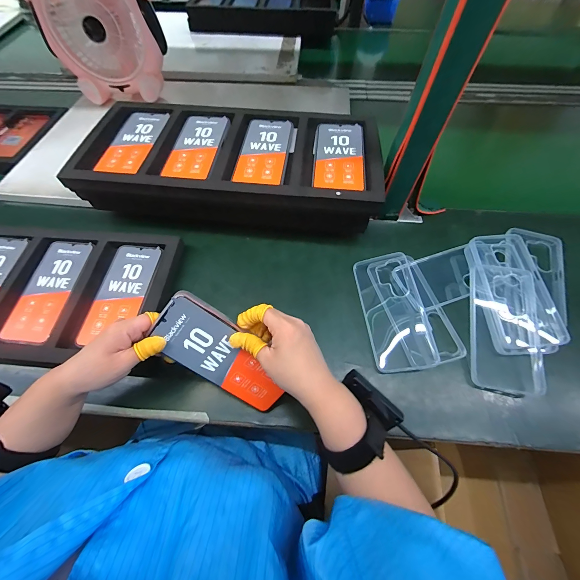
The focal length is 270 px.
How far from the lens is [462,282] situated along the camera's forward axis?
1.464ft

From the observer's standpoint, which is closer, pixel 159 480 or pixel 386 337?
pixel 159 480

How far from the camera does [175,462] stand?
24.1 centimetres

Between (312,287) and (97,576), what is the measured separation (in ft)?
1.174

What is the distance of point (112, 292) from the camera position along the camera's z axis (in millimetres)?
406

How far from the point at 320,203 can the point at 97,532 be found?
15.53 inches

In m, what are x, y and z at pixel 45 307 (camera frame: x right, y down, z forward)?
(-0.368, 0.026, 0.396)

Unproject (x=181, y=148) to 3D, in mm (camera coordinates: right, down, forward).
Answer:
(-184, -240, 443)

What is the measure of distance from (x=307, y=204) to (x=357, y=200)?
70mm

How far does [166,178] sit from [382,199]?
12.43 inches

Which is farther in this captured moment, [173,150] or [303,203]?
[173,150]

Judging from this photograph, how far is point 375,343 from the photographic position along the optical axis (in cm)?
39.6

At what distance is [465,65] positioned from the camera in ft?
0.960

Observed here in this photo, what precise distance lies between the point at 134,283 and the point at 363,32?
1235 millimetres

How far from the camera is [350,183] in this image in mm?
401

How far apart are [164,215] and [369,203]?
350 millimetres

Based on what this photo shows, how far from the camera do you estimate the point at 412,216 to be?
0.503 m

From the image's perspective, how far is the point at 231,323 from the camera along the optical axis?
0.302m

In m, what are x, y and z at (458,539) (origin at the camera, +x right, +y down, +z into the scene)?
(0.122, 0.181, 0.205)

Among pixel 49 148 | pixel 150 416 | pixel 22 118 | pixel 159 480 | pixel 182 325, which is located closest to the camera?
pixel 159 480

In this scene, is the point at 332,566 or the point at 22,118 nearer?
the point at 332,566

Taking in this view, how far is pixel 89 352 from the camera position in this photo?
0.902 feet

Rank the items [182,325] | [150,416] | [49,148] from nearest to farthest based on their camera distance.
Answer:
[182,325] < [150,416] < [49,148]
